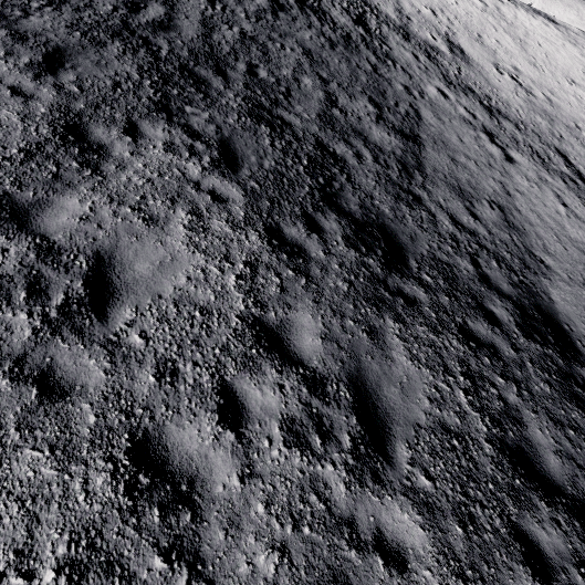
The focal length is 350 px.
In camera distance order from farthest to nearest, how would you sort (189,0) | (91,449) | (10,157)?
(189,0)
(10,157)
(91,449)

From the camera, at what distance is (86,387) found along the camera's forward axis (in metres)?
3.96

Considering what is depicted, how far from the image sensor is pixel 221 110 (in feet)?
28.1

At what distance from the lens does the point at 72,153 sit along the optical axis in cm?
596

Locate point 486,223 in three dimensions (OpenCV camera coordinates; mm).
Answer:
(5547, -1999, 10314)

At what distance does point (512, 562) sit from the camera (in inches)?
175

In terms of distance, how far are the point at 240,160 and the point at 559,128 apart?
19898 mm

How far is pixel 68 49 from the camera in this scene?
7.53 metres

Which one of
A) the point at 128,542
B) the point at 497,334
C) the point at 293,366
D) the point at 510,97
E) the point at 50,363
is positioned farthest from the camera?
the point at 510,97

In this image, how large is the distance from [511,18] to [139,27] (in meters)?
29.4

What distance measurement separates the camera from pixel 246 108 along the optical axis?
9.01 meters

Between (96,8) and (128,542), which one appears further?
(96,8)

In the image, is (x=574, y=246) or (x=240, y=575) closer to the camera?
(x=240, y=575)

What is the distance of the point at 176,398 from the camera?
4236mm

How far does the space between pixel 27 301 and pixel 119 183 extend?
2639 millimetres

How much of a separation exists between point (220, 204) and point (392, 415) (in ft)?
15.0

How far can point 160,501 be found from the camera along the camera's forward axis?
141 inches

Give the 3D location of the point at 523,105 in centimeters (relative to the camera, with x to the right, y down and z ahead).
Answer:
(1252, -1020, 1928)

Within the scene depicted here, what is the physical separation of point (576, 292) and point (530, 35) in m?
25.9

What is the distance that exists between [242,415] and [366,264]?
4.00 m

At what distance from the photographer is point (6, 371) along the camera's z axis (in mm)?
3767

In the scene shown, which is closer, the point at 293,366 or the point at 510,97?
the point at 293,366

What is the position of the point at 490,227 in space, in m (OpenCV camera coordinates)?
(5.66, -1.90, 10.29)
